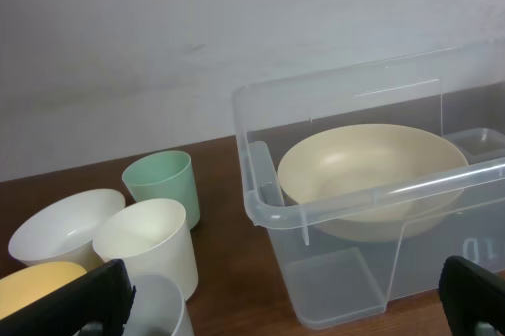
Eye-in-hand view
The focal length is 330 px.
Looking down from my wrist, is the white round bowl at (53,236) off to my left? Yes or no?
yes
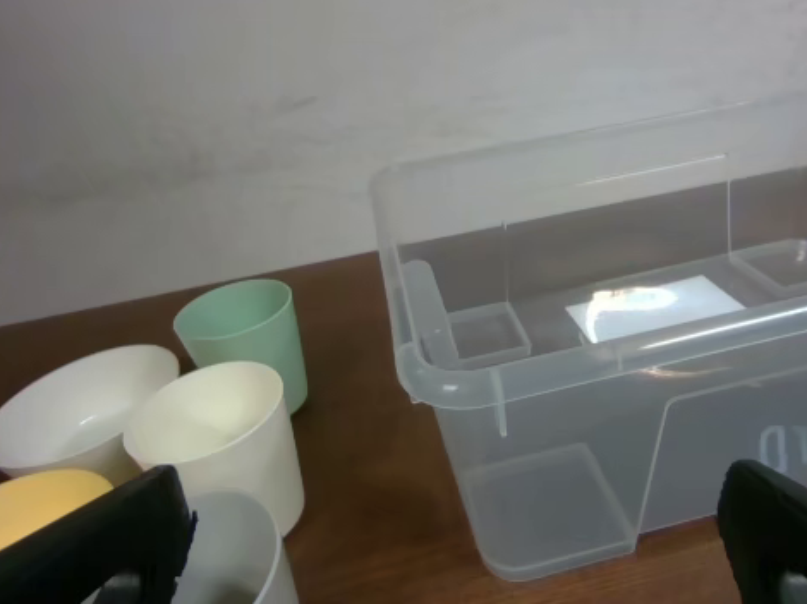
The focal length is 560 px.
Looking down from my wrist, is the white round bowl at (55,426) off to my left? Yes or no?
yes
